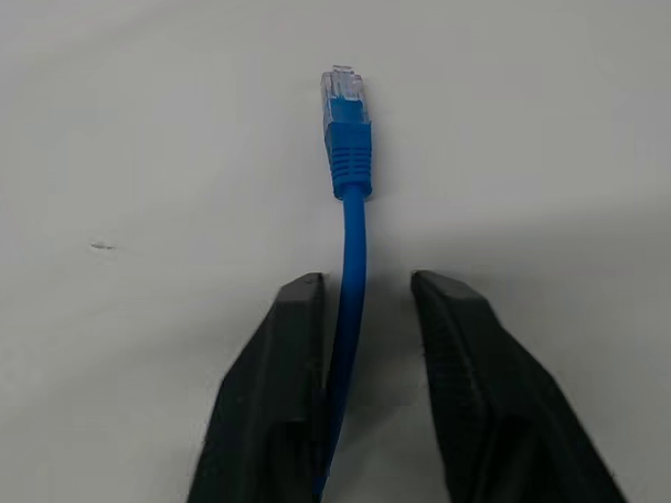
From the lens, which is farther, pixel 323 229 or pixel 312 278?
pixel 323 229

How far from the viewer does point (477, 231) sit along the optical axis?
0.363 ft

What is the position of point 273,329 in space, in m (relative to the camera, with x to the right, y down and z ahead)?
(-0.010, 0.013, 0.073)

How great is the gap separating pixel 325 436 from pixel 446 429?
2.1cm

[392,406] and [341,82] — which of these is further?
[341,82]

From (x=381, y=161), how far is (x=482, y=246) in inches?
1.39

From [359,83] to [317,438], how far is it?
0.290 ft

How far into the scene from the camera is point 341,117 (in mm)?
107

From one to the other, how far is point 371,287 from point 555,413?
0.050 m

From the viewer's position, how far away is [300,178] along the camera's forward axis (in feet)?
0.388

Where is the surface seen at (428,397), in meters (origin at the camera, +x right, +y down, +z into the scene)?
(0.019, 0.030, 0.090)

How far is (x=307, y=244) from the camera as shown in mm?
111

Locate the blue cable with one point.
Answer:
[349, 259]

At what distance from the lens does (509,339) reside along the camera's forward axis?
7.0 centimetres

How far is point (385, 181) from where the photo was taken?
4.62 inches

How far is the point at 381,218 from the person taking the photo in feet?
0.370

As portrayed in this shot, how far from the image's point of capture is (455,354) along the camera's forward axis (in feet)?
0.233

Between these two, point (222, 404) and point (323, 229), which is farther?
point (323, 229)
